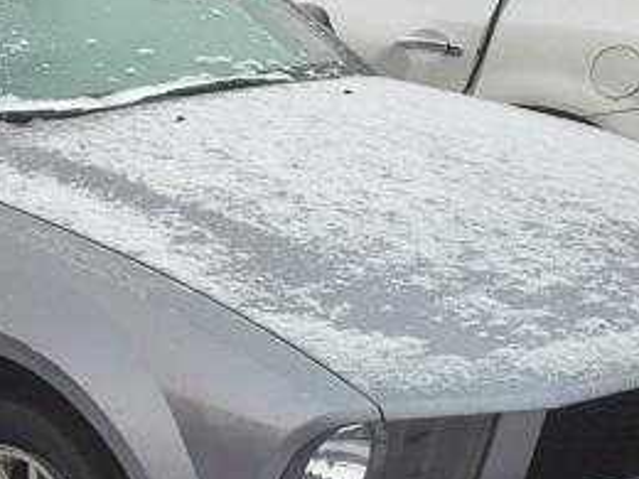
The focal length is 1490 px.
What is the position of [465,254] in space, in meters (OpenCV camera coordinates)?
(0.26, 0.03, 2.72)

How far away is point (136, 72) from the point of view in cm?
353

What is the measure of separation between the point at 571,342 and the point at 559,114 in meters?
2.66

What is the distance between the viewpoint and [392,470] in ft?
7.56

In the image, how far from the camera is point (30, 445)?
8.58ft

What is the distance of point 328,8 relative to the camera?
220 inches

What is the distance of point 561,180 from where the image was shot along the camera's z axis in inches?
126

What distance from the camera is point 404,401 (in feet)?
7.48

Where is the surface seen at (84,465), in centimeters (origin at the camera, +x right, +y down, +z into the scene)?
(-40, 39, 252)

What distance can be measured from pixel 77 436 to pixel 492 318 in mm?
736

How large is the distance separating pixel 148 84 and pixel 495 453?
1.52 metres

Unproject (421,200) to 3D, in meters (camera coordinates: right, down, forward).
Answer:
(0.20, -0.07, 2.96)

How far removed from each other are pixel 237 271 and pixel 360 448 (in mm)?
437

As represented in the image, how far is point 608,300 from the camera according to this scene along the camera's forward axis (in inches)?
103

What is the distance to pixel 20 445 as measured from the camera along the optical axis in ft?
8.67

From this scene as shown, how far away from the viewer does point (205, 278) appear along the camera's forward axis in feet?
8.31
